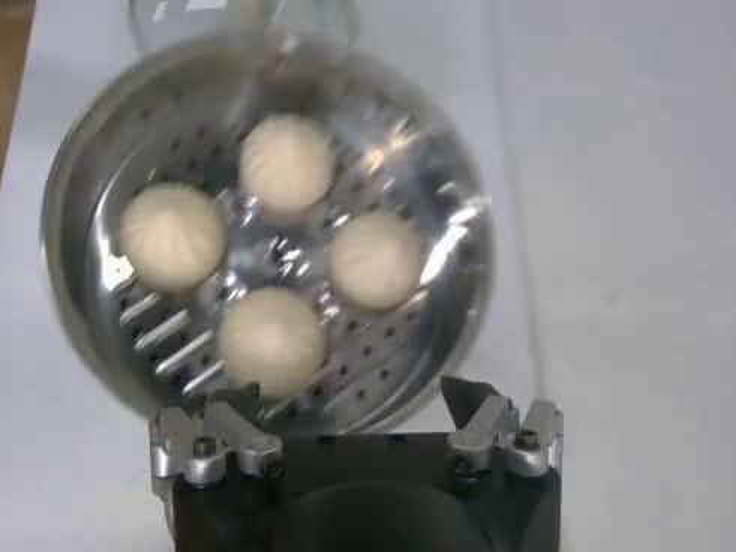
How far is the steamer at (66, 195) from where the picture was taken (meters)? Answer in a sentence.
From the lens, the steamer at (66, 195) is about 0.31 meters away.
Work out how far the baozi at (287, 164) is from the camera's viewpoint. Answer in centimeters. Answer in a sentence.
Seen from the camera, the baozi at (287, 164) lies at a depth of 37 centimeters.
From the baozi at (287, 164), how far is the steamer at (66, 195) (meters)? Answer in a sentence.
Going straight from the baozi at (287, 164) to the steamer at (66, 195) covers 0.15 meters.
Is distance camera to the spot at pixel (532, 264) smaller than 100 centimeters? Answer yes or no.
yes
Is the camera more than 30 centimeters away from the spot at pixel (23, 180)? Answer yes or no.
yes
